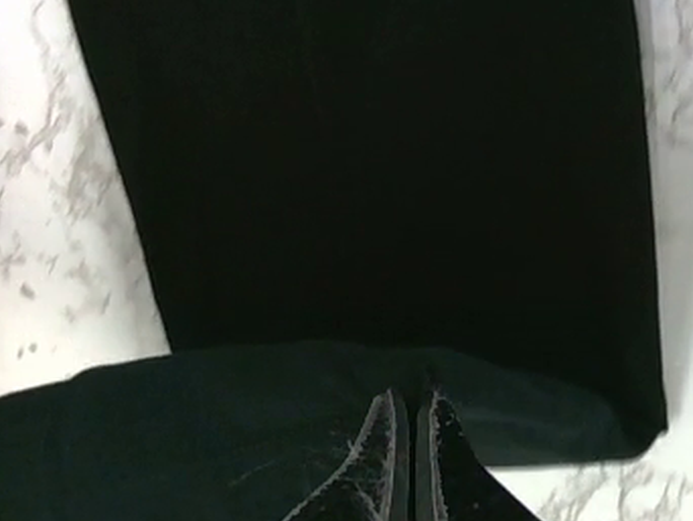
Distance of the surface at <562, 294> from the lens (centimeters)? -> That's 29.3 centimeters.
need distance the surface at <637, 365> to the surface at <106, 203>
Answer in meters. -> That's roughly 0.266 meters.
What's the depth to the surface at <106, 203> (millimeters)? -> The depth is 407 millimeters.
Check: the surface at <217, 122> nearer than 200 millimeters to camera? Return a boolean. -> False
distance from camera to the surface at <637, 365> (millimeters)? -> Around 286 millimeters.
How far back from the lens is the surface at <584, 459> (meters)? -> Looks like 0.302 meters.
